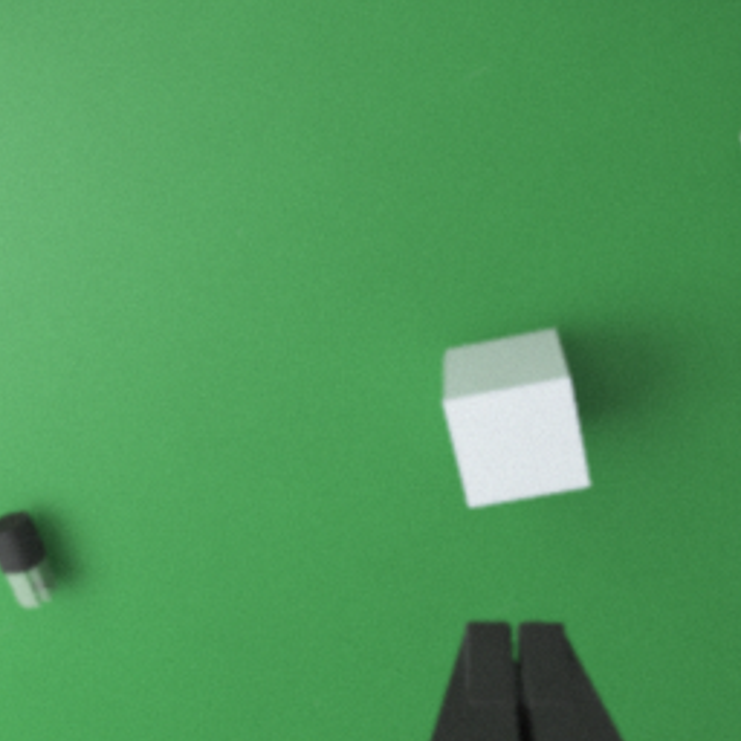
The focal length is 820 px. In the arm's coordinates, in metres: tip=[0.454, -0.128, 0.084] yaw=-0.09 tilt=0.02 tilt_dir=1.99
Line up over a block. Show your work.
Block: pixel (513, 418)
Where the gripper would land: (484, 324)
Offset right in the picture ≈ 0.008 m
Offset up in the picture ≈ -0.014 m
Picture right, in the arm's axes = (cos(yaw), sin(yaw)) = (cos(-0.09), sin(-0.09)) = (0.996, -0.090)
Picture up, in the arm's axes = (-sin(yaw), cos(yaw)) = (0.090, 0.996)
Move = offset right × picture right + offset up × picture up = 0.008 × (0.996, -0.090) + (-0.014) × (0.090, 0.996) = (0.007, -0.015) m
Target = tip + move = (0.454, -0.128) + (0.007, -0.015) = (0.461, -0.143) m
Distance to move = √(0.007² + (-0.015)²) = 0.017 m
Lined up before moving (within 0.02 m)? 0.017 < 0.02, so yes
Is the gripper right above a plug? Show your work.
Plug: pixel (21, 557)
Where the gripper would land: (484, 324)
Offset right in the picture ≈ -0.156 m
Offset up in the picture ≈ -0.082 m
Picture right, in the arm's axes = (cos(yaw), sin(yaw)) = (cos(-0.09), sin(-0.09)) = (0.996, -0.090)
Picture up, in the arm's axes = (-sin(yaw), cos(yaw)) = (0.090, 0.996)
Move = offset right × picture right + offset up × picture up = -0.156 × (0.996, -0.090) + (-0.082) × (0.090, 0.996) = (-0.163, -0.068) m
Target = tip + move = (0.454, -0.128) + (-0.163, -0.068) = (0.291, -0.196) m
Distance to move = √((-0.163)² + (-0.068)²) = 0.177 m
Lined up (within 0.02 m)? 0.177 ≥ 0.02, so no
